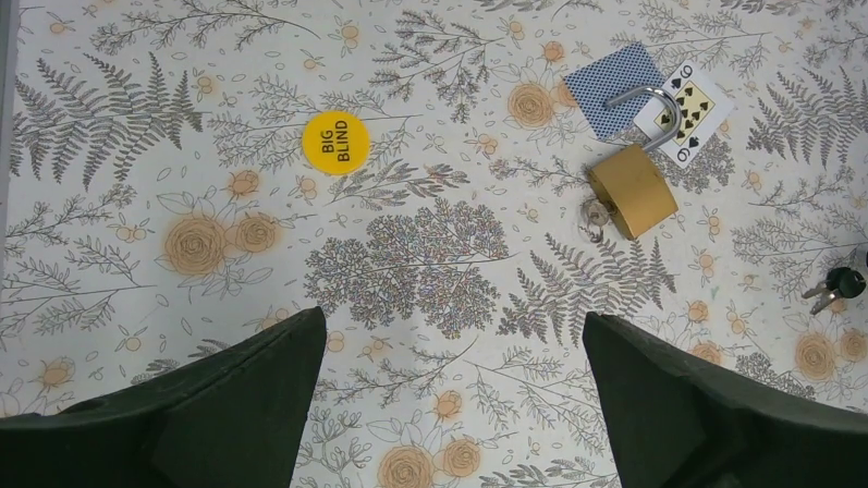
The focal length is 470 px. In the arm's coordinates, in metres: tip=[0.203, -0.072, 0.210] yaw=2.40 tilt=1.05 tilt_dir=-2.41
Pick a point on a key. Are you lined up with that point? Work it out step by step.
Key: at (841, 284)
Spot straight below the gripper: (414, 335)
Error right in the picture ≈ 0.369 m
Error up in the picture ≈ 0.044 m
Picture right, in the arm's axes = (cos(yaw), sin(yaw)) = (cos(2.40), sin(2.40)) = (-0.737, 0.675)
Picture up, in the arm's axes = (-sin(yaw), cos(yaw)) = (-0.675, -0.737)
Move = error right × picture right + error up × picture up = 0.369 × (-0.737, 0.675) + 0.044 × (-0.675, -0.737) = (-0.302, 0.217) m
Target = tip + move = (0.203, -0.072) + (-0.302, 0.217) = (-0.099, 0.145) m
Distance to move = √((-0.302)² + 0.217²) = 0.372 m
Lined up (within 0.02 m)? 0.372 ≥ 0.02, so no
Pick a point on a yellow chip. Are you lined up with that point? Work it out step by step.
Yellow chip: at (334, 139)
Spot straight below the gripper: (414, 335)
Error right in the picture ≈ -0.063 m
Error up in the picture ≈ 0.146 m
Picture right, in the arm's axes = (cos(yaw), sin(yaw)) = (cos(2.40), sin(2.40)) = (-0.737, 0.675)
Picture up, in the arm's axes = (-sin(yaw), cos(yaw)) = (-0.675, -0.737)
Move = error right × picture right + error up × picture up = -0.063 × (-0.737, 0.675) + 0.146 × (-0.675, -0.737) = (-0.052, -0.150) m
Target = tip + move = (0.203, -0.072) + (-0.052, -0.150) = (0.151, -0.222) m
Distance to move = √((-0.052)² + (-0.150)²) = 0.159 m
Lined up (within 0.02 m)? 0.159 ≥ 0.02, so no
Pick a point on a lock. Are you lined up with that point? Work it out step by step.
Lock: at (630, 186)
Spot straight below the gripper: (414, 335)
Error right in the picture ≈ 0.169 m
Error up in the picture ≈ 0.118 m
Picture right, in the arm's axes = (cos(yaw), sin(yaw)) = (cos(2.40), sin(2.40)) = (-0.737, 0.675)
Picture up, in the arm's axes = (-sin(yaw), cos(yaw)) = (-0.675, -0.737)
Move = error right × picture right + error up × picture up = 0.169 × (-0.737, 0.675) + 0.118 × (-0.675, -0.737) = (-0.204, 0.027) m
Target = tip + move = (0.203, -0.072) + (-0.204, 0.027) = (-0.001, -0.045) m
Distance to move = √((-0.204)² + 0.027²) = 0.206 m
Lined up (within 0.02 m)? 0.206 ≥ 0.02, so no
